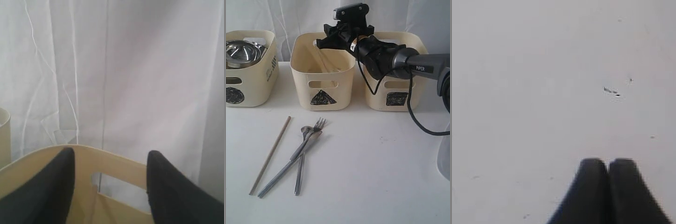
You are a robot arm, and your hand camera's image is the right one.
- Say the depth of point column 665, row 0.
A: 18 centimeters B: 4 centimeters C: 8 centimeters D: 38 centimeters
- D
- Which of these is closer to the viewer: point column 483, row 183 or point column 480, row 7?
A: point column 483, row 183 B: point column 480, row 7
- A
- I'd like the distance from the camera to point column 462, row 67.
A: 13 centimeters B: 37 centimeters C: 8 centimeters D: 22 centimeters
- B
